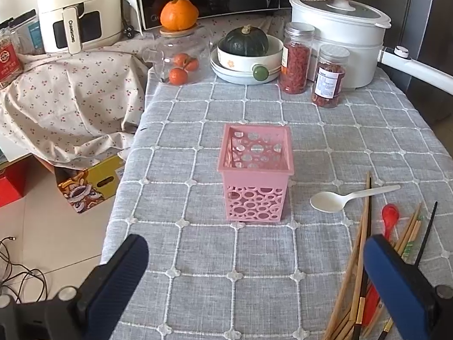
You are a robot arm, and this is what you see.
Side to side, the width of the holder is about 0.07 meters.
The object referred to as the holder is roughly 0.12 meters long.
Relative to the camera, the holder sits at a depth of 0.26 meters.
